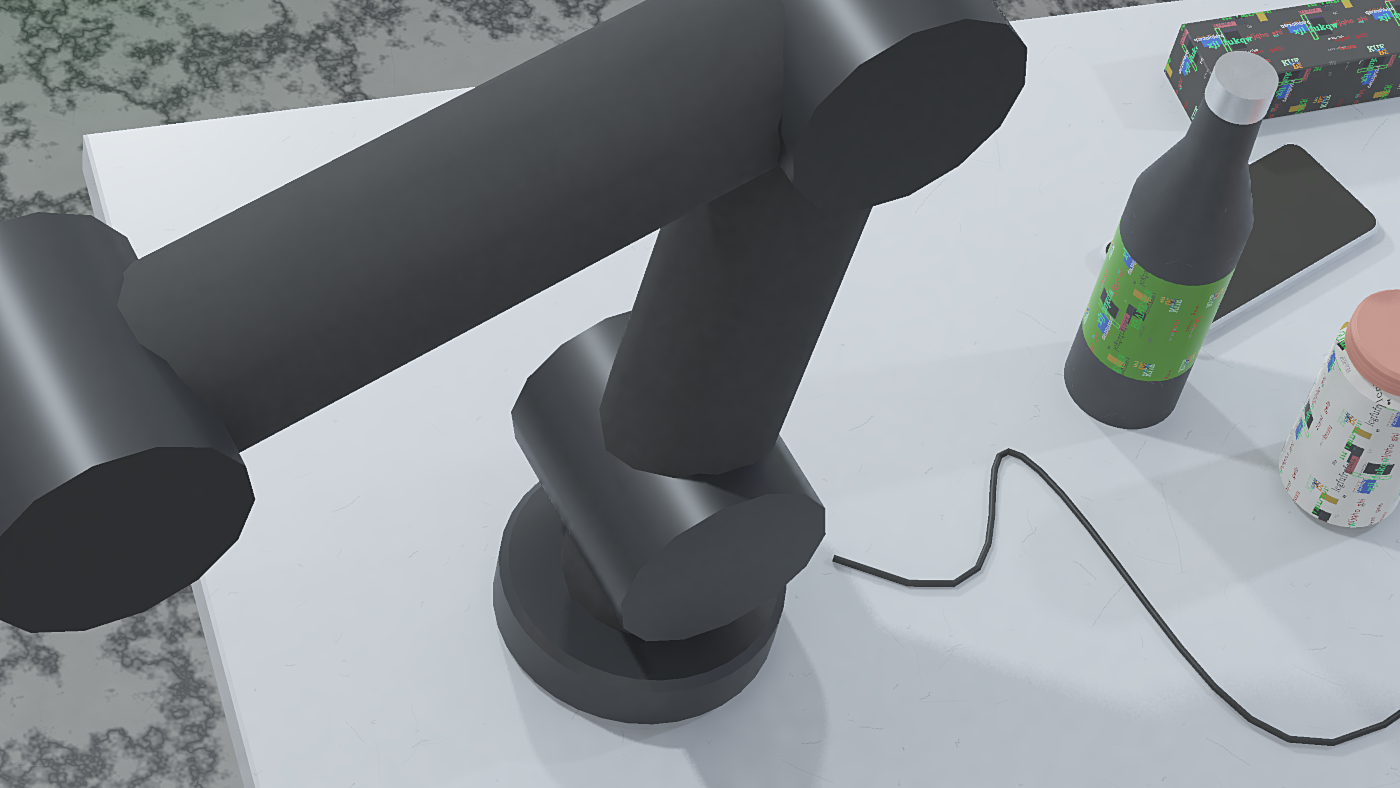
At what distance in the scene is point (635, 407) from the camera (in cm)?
150.4

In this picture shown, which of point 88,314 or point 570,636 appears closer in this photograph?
point 88,314

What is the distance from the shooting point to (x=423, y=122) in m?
1.294

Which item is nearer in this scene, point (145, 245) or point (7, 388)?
point (7, 388)

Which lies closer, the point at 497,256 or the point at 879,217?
the point at 497,256

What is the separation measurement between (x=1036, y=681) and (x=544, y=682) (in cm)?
23.7

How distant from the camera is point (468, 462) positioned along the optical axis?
169.6 cm

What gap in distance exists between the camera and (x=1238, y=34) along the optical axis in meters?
1.900

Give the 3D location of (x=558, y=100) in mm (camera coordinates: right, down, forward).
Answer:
(-52, -108, 1292)

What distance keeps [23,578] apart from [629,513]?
36.0 centimetres

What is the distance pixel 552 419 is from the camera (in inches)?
61.22

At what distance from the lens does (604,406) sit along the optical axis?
5.030ft

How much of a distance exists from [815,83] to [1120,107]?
25.03 inches

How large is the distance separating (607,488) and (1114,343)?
0.321 meters

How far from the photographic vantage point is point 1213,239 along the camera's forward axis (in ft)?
5.449

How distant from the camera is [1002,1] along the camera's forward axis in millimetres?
3281

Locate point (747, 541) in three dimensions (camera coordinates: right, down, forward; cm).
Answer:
(2.1, 6.4, 154.0)

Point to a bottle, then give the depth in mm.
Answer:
[1172,256], 1669 mm
